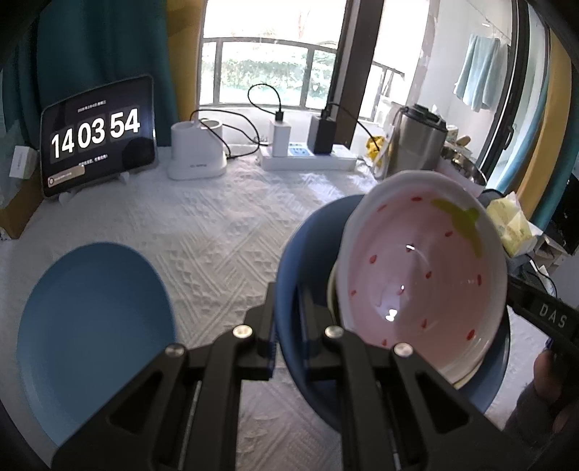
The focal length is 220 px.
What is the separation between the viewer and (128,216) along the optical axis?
23.6 centimetres

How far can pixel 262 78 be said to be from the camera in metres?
1.52

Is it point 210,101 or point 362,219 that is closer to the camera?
point 362,219

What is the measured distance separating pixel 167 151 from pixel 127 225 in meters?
0.21

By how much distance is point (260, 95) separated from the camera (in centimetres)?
164.2

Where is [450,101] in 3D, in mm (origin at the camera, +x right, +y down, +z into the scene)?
(1787, -1447, 1615)

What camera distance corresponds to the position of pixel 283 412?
0.12 m

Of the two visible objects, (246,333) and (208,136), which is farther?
(208,136)

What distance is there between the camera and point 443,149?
320 mm

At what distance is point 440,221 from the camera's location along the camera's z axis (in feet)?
0.41

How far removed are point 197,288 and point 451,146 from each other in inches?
20.43

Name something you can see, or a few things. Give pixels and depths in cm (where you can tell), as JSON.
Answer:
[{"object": "tablet clock", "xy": [98, 138]}, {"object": "dark blue plate", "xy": [311, 232], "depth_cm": 12.5}, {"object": "power strip", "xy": [308, 159], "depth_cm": 37.2}, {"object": "white charging stand", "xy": [197, 152], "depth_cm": 32.7}, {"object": "light blue plate", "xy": [94, 333]}]

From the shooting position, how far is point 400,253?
0.14 metres

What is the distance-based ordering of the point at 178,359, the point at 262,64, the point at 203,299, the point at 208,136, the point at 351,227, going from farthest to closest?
the point at 262,64
the point at 208,136
the point at 203,299
the point at 351,227
the point at 178,359

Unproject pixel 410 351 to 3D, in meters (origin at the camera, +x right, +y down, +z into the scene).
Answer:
(0.044, 0.043, 0.063)

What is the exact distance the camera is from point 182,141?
309 mm

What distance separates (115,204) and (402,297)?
0.36 meters

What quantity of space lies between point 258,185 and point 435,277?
0.870 feet
